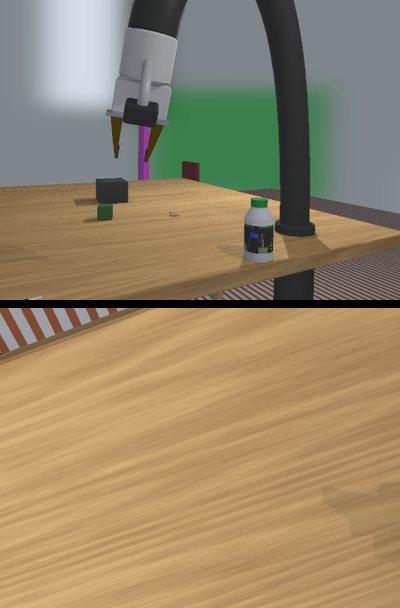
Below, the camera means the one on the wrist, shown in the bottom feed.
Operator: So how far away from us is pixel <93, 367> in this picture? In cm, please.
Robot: Roughly 22.2 centimetres.
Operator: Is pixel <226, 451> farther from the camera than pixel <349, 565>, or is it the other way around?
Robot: It's pixel <349, 565>.
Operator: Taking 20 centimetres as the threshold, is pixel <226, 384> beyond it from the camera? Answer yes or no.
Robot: yes
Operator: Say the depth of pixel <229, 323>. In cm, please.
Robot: Close to 22.4 centimetres.
